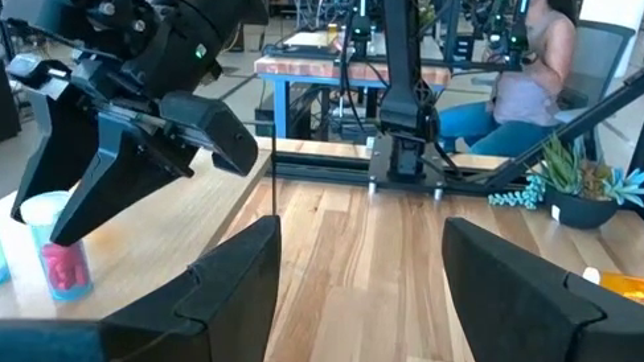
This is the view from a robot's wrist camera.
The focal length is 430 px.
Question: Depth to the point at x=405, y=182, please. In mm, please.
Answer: 698 millimetres.

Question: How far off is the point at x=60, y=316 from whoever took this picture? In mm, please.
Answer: 252 millimetres.

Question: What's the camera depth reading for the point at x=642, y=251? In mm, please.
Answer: 568 millimetres.

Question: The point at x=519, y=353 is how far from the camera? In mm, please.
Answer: 74 millimetres.

